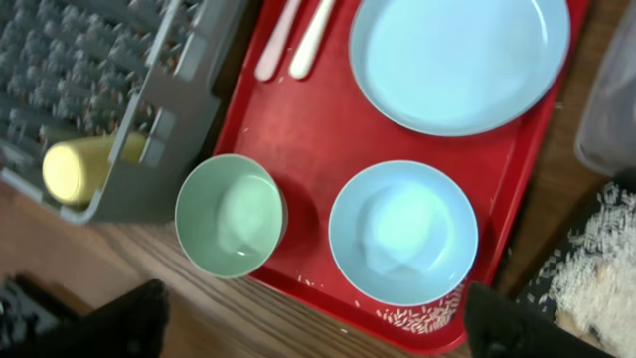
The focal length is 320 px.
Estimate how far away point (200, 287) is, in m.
0.367
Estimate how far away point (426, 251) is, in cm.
29.6
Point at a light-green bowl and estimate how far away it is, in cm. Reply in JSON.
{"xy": [231, 212], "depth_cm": 35.9}
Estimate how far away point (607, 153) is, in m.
0.250
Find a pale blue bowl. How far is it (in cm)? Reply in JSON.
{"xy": [402, 223], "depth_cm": 30.6}
